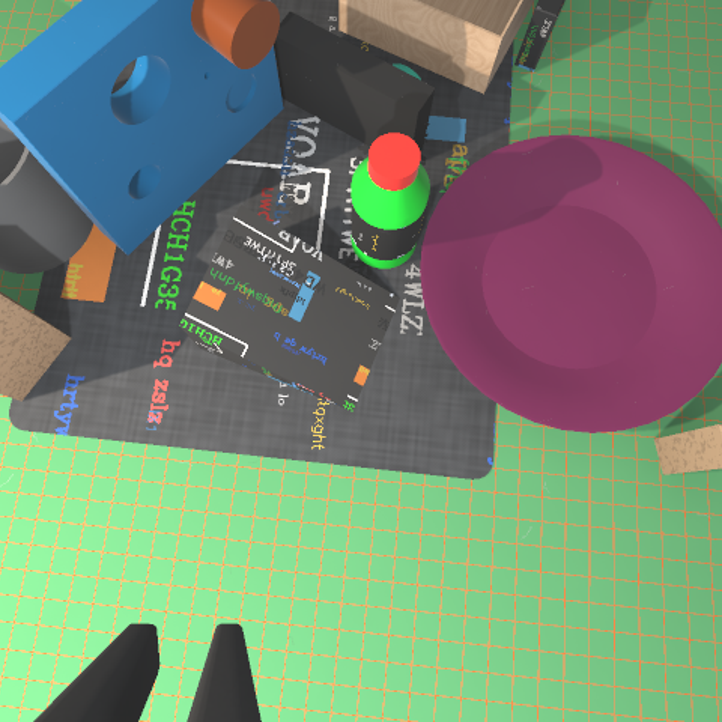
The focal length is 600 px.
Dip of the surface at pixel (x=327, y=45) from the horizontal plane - 0°
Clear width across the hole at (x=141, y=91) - 4 cm
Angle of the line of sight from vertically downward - 14°
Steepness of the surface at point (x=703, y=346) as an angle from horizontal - 25°
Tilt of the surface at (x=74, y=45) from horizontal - 0°
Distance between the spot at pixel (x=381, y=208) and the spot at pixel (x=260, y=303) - 10 cm
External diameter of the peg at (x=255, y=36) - 4 cm
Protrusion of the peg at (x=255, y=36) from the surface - 3 cm
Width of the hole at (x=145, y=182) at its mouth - 3 cm
